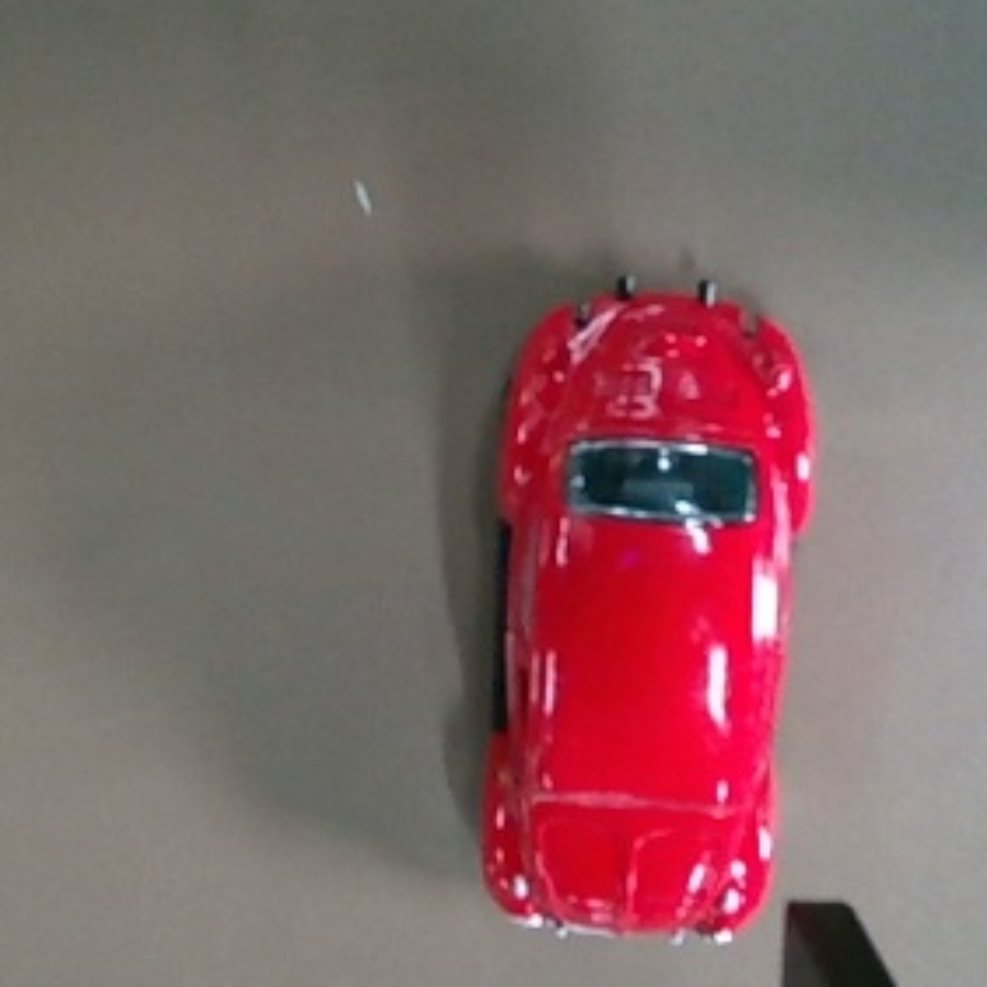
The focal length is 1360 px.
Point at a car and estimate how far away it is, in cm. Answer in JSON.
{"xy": [656, 467], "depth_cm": 18.5}
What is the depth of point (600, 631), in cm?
18.9
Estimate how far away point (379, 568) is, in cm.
22.4
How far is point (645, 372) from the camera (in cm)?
18.9
